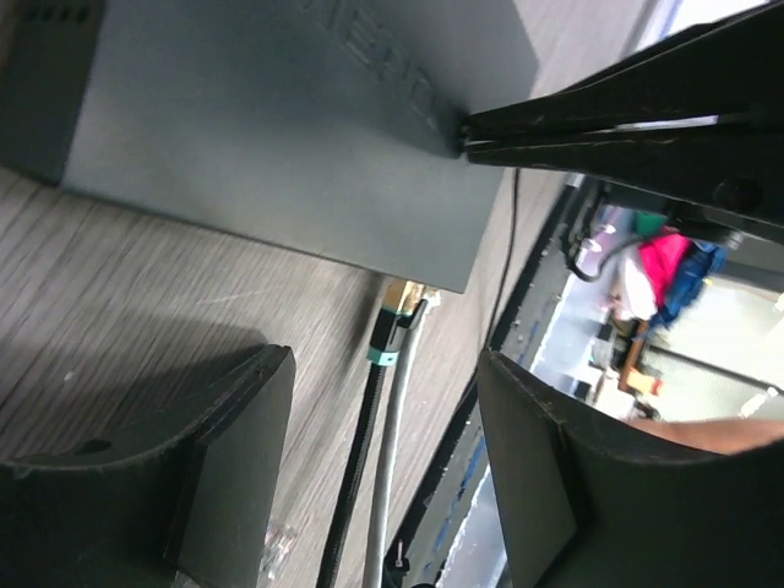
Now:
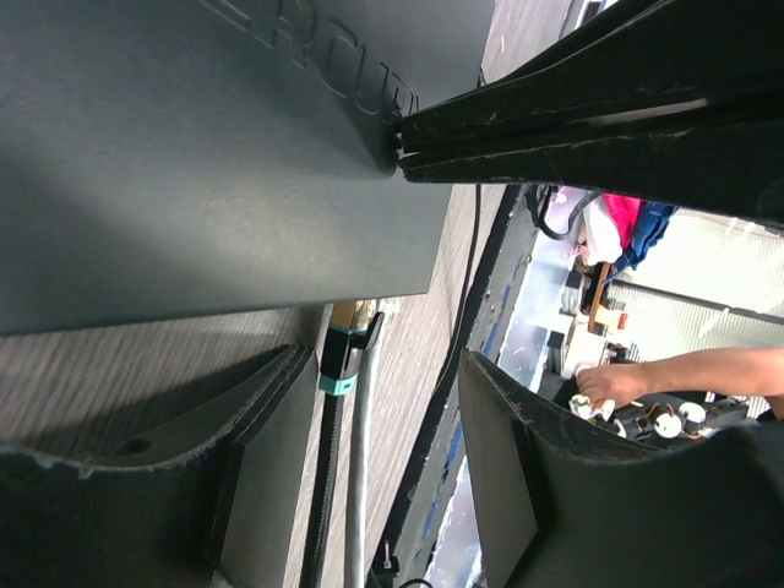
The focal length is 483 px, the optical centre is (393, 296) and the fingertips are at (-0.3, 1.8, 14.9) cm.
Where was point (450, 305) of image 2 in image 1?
[480, 324]
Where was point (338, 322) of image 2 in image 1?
[389, 302]
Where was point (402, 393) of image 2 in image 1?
[430, 394]
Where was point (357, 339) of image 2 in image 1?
[402, 320]
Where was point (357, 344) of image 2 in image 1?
[402, 324]
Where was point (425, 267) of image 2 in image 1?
[465, 266]
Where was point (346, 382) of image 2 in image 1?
[389, 356]
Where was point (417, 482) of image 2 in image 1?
[434, 490]
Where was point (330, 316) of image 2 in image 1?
[383, 298]
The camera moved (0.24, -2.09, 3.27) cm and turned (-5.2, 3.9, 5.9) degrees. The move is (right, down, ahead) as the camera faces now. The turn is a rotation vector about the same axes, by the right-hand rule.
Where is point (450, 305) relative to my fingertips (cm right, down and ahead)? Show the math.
In image 1: (480, 324)
Lens distortion: small
With the camera's turn undone = (480, 324) rotated by (5.2, -3.9, -5.9) degrees = (447, 273)
Shift in y = 273 - 305 = -32 px
Pixels from centre = 273 - 296 = -23 px
Depth = (focal length * move down - pixels from centre * move ahead) / shift = (483 * (-2.09) - (-23) * 3.27) / (-32) = (-1009.47 - (-75.21)) / (-32) = -934.26 / (-32) = 29.2 cm
Right of the camera = (x - centre x) * depth / focal length = (450 - 393) * 29.2 / 483 = 3.4 cm
Down from the camera = (y - centre y) * depth / focal length = (305 - 296) * 29.2 / 483 = 0.5 cm
From the fingertips = (right, down, depth) - fingertips = (3.4, 0.5, 29.2) - (-0.3, 1.8, 14.9) = (3.7, -1.3, 14.3) cm
Between the fingers? no
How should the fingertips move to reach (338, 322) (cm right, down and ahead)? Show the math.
In image 1: (389, 302)
Lens distortion: small
With the camera's turn undone = (389, 302) rotated by (5.2, -3.9, -5.9) degrees = (354, 260)
Shift in y = 260 - 322 = -62 px
Pixels from centre = 260 - 296 = -36 px
Depth = (focal length * move down - pixels from centre * move ahead) / shift = (483 * (-2.09) - (-36) * 3.27) / (-62) = (-1009.47 - (-117.72)) / (-62) = -891.75 / (-62) = 14.4 cm
Right of the camera = (x - centre x) * depth / focal length = (338 - 393) * 14.4 / 483 = -1.6 cm
Down from the camera = (y - centre y) * depth / focal length = (322 - 296) * 14.4 / 483 = 0.8 cm
From the fingertips = (right, down, depth) - fingertips = (-1.6, 0.8, 14.4) - (-0.3, 1.8, 14.9) = (-1.3, -1.0, -0.5) cm
Between the fingers? maybe
